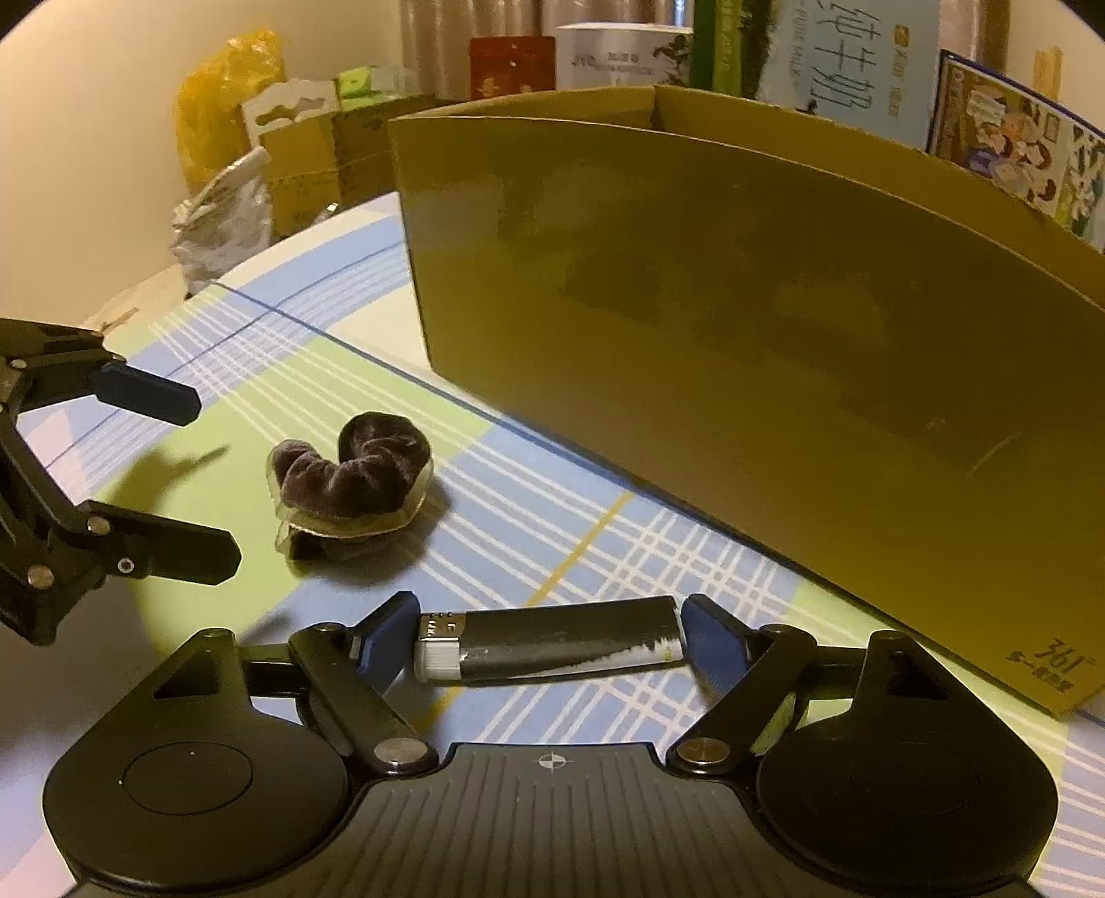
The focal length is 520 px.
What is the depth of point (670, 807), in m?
0.048
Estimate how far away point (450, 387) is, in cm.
24.6
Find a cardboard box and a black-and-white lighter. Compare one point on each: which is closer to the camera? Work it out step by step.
Cardboard box: at (811, 329), depth ≈ 11.4 cm
Black-and-white lighter: at (558, 640), depth ≈ 14.6 cm
Comparison: 11.4 < 14.6
Closer: cardboard box
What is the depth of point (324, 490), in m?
0.153
